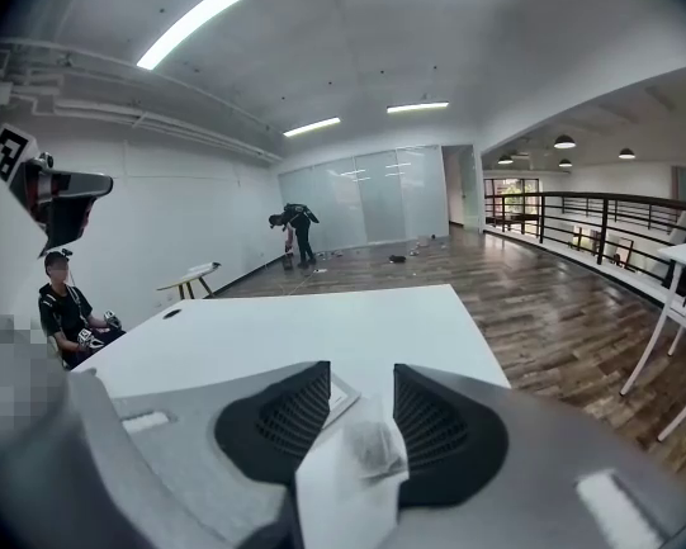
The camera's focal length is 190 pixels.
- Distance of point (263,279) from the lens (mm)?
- 3348 millimeters.
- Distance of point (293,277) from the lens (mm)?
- 3155 millimeters.
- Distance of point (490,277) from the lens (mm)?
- 1763 millimeters.
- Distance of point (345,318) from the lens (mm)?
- 313 millimeters.
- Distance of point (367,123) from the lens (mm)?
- 3623 millimeters.
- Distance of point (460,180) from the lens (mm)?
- 4181 millimeters.
